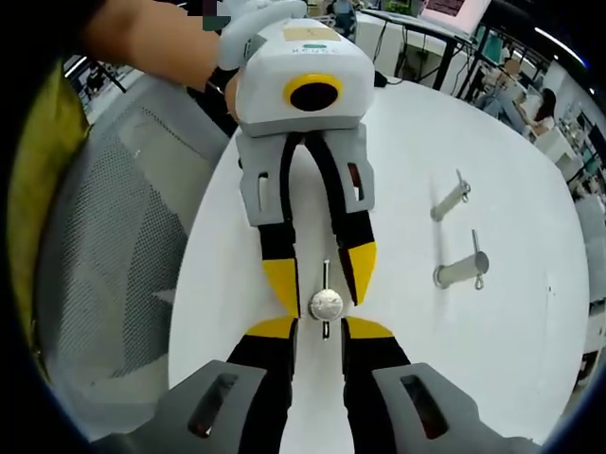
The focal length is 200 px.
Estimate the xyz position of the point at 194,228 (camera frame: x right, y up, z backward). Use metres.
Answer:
(-0.134, 0.003, -0.202)

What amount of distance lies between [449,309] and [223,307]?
228 millimetres

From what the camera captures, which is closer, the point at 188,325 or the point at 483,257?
the point at 483,257

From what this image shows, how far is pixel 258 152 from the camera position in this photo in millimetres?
117

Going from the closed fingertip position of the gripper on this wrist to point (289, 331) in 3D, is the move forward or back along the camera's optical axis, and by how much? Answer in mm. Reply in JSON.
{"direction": "back", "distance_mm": 38}

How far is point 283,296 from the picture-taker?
5.05 inches

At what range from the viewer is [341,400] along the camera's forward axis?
0.134 m

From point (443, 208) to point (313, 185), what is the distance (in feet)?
0.482

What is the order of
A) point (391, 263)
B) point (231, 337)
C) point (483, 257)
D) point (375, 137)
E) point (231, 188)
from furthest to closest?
1. point (375, 137)
2. point (231, 188)
3. point (391, 263)
4. point (231, 337)
5. point (483, 257)

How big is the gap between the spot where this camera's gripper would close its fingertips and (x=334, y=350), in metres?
0.055

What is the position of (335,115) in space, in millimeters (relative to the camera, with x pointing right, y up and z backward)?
(14, 66, -101)

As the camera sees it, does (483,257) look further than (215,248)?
No

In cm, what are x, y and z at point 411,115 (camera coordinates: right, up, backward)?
(17.6, 20.4, -28.0)

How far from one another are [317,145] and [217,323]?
0.587ft

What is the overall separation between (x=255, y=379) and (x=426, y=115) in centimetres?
42.3

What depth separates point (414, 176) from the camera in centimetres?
22.5

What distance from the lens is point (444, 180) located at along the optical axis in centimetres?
22.5

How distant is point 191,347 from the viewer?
151mm

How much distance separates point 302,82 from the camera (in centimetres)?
6.8

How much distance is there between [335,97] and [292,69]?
0.027m

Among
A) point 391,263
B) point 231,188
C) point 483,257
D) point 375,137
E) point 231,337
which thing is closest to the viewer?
point 483,257

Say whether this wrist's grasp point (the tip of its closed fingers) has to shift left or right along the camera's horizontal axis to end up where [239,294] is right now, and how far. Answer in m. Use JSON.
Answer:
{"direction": "left", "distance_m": 0.072}

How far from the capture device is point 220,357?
14.9 cm

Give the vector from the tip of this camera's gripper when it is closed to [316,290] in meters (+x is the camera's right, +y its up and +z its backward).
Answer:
(0.001, 0.008, -0.051)

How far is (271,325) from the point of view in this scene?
9.0 cm

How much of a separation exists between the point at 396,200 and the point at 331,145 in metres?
0.123
